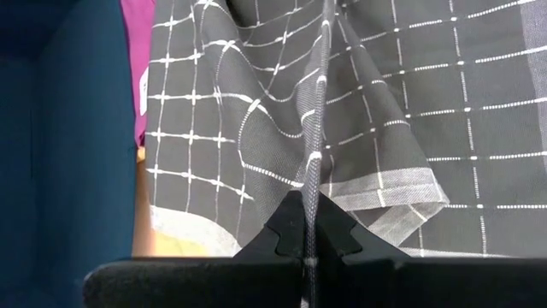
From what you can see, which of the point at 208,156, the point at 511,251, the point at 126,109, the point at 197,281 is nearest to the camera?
the point at 197,281

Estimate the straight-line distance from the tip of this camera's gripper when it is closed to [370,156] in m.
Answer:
0.085

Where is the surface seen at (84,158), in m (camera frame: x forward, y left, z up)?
(0.337, 0.236, -0.003)

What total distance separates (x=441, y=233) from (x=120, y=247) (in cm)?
29.9

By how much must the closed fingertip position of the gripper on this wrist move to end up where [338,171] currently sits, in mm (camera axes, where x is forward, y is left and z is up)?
(76, -32, 9)

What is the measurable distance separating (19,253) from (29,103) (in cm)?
22.0

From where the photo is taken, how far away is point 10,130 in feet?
1.301

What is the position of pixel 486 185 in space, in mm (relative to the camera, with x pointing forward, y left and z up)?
(167, -129, -17)

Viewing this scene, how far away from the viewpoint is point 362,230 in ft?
0.234

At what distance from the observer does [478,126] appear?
17.1cm

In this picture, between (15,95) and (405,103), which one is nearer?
(405,103)

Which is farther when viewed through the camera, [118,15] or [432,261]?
[118,15]

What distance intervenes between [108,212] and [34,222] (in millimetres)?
195

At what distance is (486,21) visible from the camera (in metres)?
0.173

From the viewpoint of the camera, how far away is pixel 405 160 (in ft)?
0.535

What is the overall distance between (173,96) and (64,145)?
0.728 feet

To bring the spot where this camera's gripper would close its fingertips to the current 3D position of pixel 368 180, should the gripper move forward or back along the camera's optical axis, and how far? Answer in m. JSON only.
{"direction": "forward", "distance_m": 0.064}

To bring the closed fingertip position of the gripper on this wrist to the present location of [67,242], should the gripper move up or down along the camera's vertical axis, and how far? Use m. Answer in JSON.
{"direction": "down", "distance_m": 0.090}

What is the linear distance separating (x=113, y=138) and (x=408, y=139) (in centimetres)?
30.0

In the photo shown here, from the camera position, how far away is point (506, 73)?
16.7 cm

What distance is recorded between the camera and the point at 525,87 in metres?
0.162

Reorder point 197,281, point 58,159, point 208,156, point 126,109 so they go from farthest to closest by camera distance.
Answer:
point 58,159 → point 126,109 → point 208,156 → point 197,281

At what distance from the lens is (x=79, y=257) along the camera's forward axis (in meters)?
0.330

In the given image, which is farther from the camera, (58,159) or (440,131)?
(58,159)

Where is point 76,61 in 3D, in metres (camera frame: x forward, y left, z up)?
(0.347, 0.253, 0.121)

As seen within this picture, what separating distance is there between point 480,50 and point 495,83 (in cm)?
2.4

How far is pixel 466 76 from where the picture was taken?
0.176 metres
